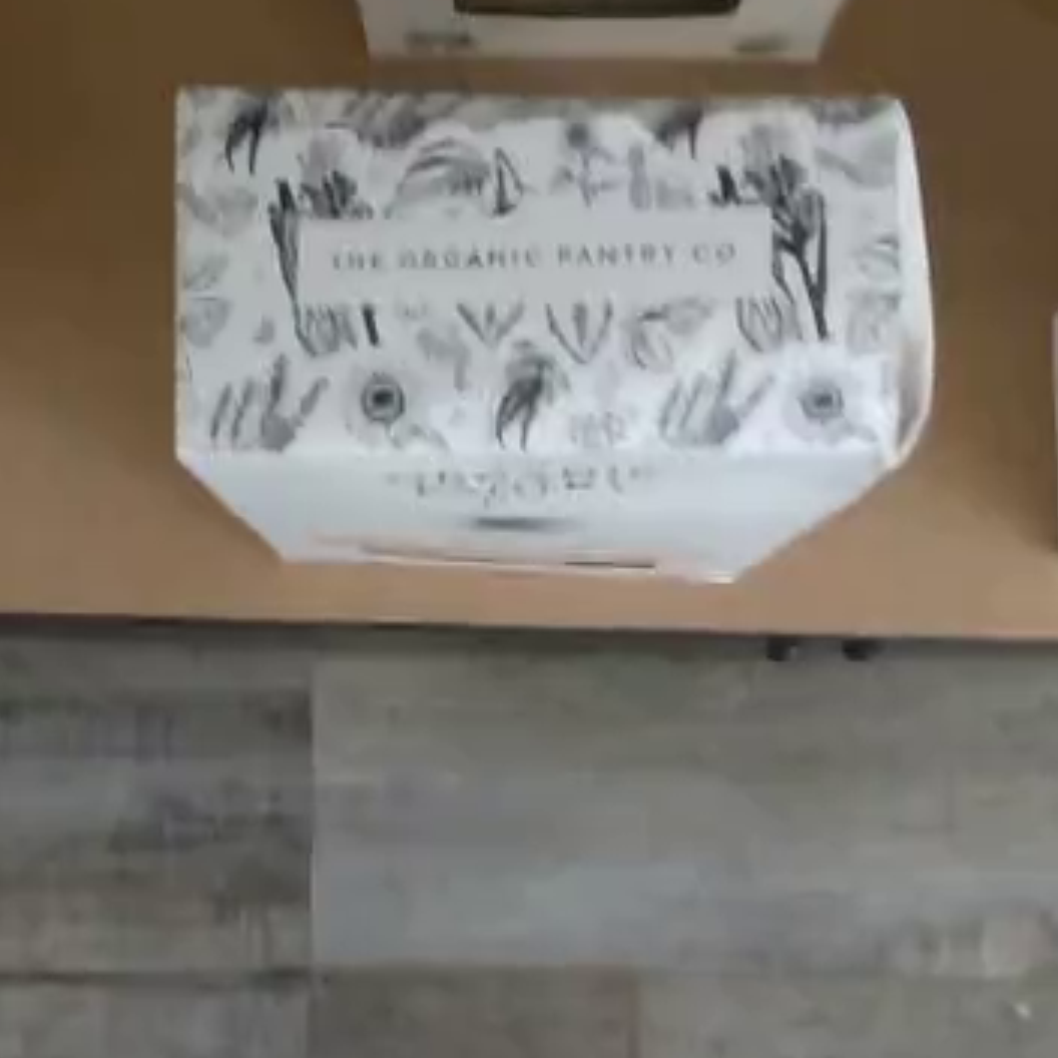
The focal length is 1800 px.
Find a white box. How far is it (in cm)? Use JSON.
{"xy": [494, 332], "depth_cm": 29.6}
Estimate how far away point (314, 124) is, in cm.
30.3
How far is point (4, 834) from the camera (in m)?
0.556
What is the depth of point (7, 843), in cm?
55.6
